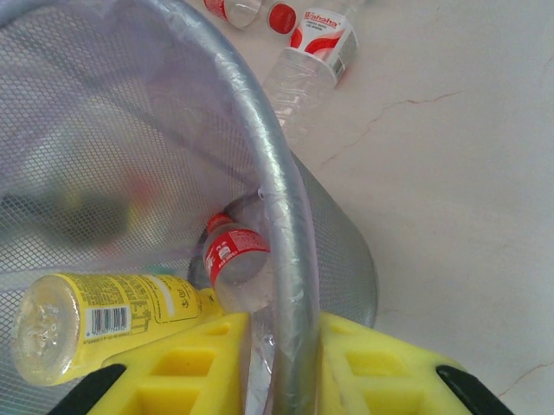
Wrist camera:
Q: What distance separates the point at (102, 92) from the camera, in cm? Number only.
A: 19.9
Q: Guess how far the point at (155, 154) is from the lens. Answer in cm. Number only.
A: 26.4
Q: Camera-wise, the point at (130, 76) or the point at (479, 397), which is closer?
A: point at (479, 397)
Q: Any idea how far the point at (212, 168) is from the point at (130, 76), in cm? Number only.
A: 12.3
Q: The point at (102, 92) is how far from the point at (41, 379), in cm? Number only.
A: 17.4
